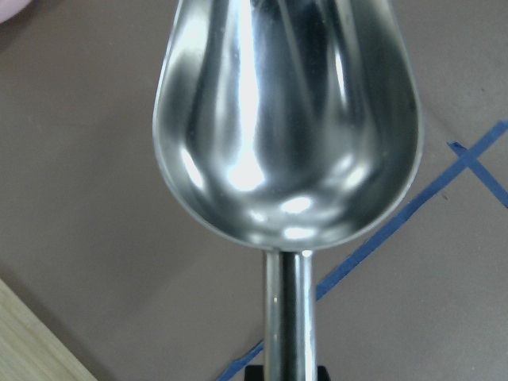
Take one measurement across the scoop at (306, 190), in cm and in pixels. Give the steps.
Actual size ≈ 7.8 cm
Edges: (171, 190), (406, 190)
Size in pixels = 406 - 171 = 235 px
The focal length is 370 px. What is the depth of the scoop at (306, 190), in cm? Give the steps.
Depth = focal length × actual size / size in pixels = 370 × 7.8 / 235 = 12.3 cm
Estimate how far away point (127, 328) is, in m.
0.29
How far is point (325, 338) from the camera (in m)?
0.29
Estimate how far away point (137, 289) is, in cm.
29.3
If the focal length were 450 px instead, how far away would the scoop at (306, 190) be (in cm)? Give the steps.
Depth = focal length × actual size / size in pixels = 450 × 7.8 / 235 = 14.9 cm
